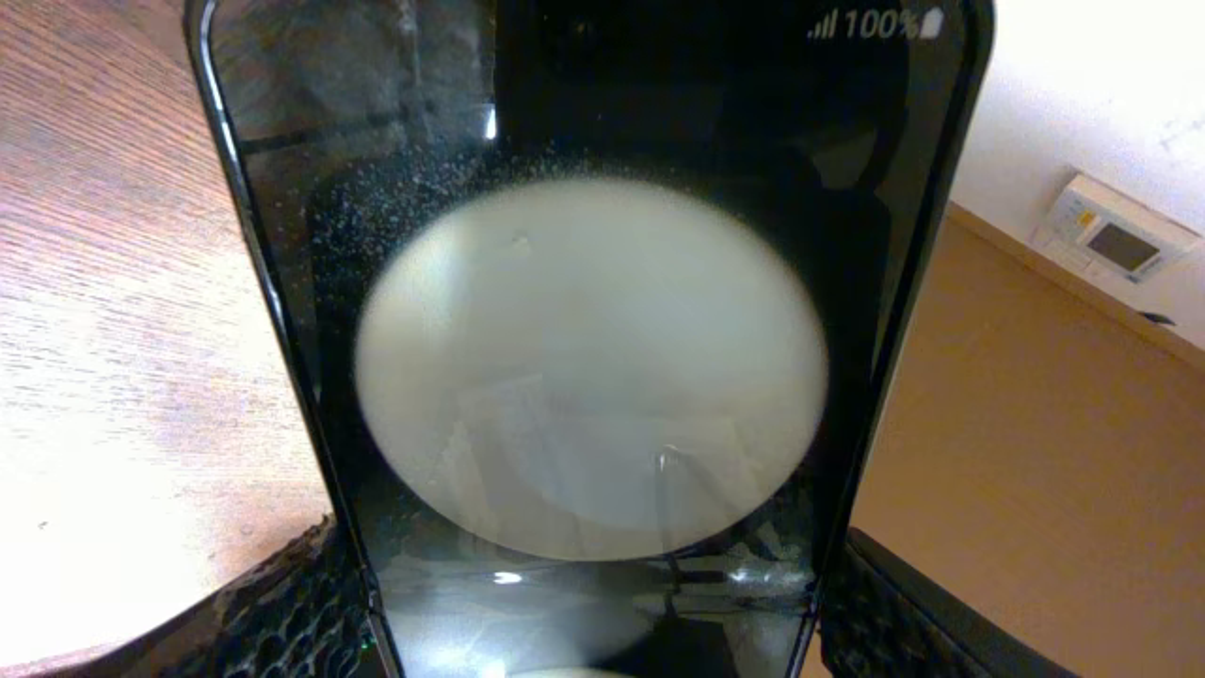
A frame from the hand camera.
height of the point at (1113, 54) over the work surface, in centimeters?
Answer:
8.0
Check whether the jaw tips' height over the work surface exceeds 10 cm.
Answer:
yep
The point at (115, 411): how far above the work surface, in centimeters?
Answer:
0.0
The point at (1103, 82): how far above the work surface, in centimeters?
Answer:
8.3
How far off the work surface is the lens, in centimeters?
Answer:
20.3
